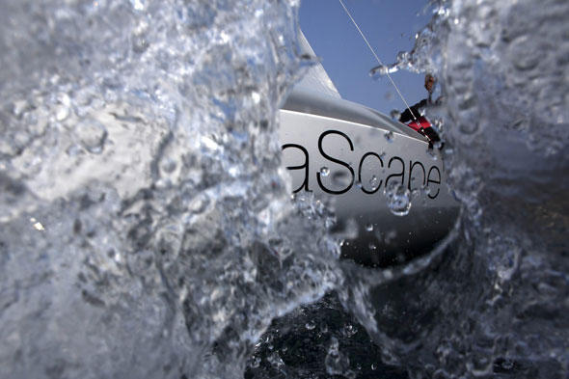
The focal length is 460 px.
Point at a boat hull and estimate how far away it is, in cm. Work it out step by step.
Location: (368, 178)
Opposite edges: (287, 103), (436, 242)
Apparent size = √((436 - 287)² + (242 - 103)²) = 204 px
Real size ≈ 168.4 cm
Distance from the camera = focal length · real size / apparent size = 460 · 168.4 / 204 = 379.7 cm
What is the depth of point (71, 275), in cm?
196.1
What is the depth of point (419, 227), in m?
4.260
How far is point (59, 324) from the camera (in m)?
1.906
